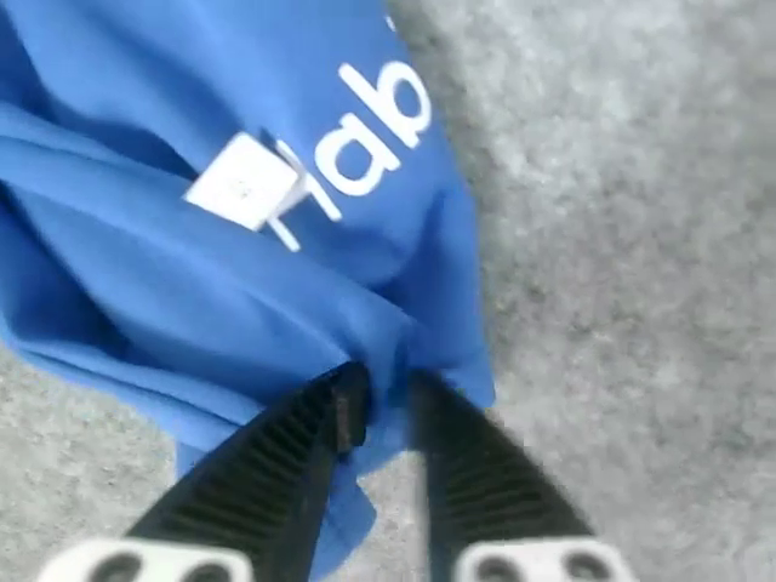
For my lab report, what is the width of the white label? Report lengths in centimeters. Return JSON.

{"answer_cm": 1.7}

Tell me the distance from the viewpoint to the white label. Report lengths in centimeters. Return JSON.

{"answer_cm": 12.0}

